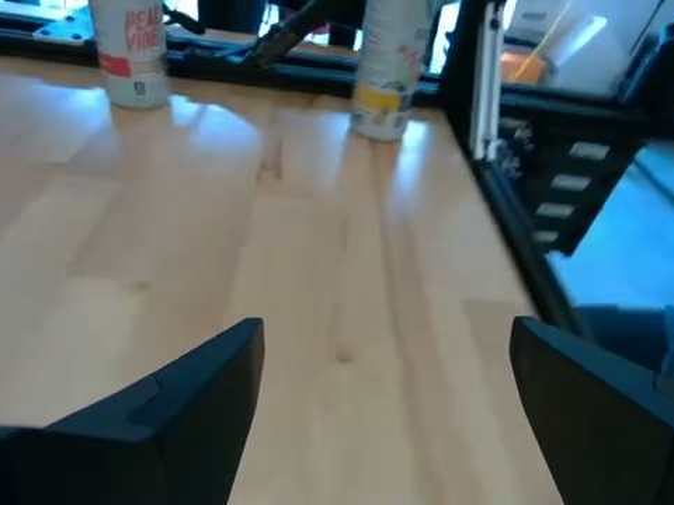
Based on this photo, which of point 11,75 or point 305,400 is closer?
point 305,400

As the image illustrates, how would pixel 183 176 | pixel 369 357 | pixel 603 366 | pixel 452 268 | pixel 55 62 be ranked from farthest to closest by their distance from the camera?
pixel 55 62
pixel 183 176
pixel 452 268
pixel 369 357
pixel 603 366

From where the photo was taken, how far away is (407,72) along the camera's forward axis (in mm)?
396

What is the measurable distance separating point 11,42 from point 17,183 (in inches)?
9.85

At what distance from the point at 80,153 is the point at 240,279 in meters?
0.188

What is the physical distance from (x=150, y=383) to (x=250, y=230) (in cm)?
24.3

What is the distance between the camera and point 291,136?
423 mm

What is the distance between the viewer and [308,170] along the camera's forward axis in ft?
1.250

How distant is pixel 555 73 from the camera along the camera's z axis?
2.850 metres

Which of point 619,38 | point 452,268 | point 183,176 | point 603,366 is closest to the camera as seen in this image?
point 603,366

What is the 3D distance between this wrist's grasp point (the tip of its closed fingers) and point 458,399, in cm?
14.3

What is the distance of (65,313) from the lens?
0.238 meters

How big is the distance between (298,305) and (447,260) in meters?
0.115

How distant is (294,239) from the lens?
31.1 centimetres

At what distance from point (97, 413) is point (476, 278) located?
27.5cm

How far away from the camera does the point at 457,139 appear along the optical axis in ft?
1.543

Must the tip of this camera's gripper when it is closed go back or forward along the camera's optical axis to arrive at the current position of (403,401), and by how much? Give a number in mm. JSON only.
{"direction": "forward", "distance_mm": 117}

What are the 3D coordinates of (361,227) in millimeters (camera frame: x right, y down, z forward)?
(18, -18, 331)

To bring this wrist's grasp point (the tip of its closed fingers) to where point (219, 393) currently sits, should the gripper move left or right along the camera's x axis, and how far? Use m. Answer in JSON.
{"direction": "left", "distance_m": 0.031}

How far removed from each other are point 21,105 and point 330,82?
29.4 cm

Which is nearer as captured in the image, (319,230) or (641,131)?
(319,230)

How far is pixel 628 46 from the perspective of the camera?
2856 mm

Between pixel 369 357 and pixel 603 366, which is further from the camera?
pixel 369 357

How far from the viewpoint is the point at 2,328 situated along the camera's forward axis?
225 millimetres

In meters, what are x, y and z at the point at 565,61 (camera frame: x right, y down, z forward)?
(1.420, -1.192, 2.811)

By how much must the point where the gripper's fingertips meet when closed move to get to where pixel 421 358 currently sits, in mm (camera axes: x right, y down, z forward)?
(36, 38, 139)

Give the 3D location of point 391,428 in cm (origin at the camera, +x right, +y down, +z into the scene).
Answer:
(2.6, 8.3, 21.4)
